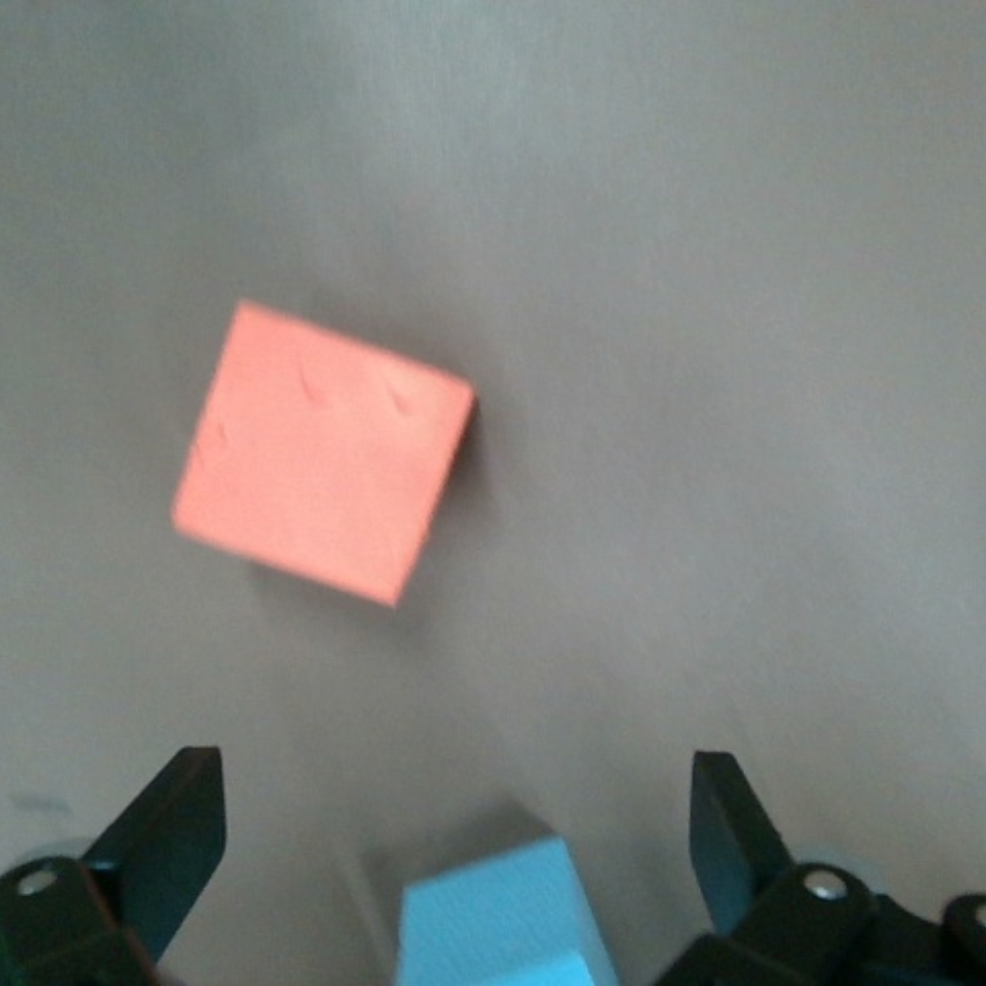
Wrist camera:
Distance from the claw tips to the placed light blue block at (504, 919) is estimated at 5 inches.
In the wrist camera view, aligning the jaws with the orange block at (329, 432) takes a move of 1 inch to the left and 3 inches up.
The orange block at (329, 432) lies at roughly 8 inches from the camera.
